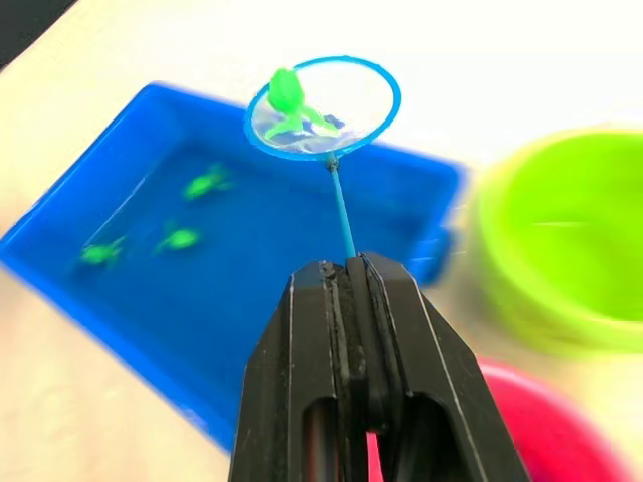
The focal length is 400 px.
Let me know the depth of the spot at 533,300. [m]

0.176 m

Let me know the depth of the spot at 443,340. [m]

0.062 m

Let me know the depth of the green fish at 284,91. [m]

0.193 m

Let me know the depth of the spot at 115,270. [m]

0.319 m

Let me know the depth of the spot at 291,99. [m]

0.191 m

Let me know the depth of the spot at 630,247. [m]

0.223 m

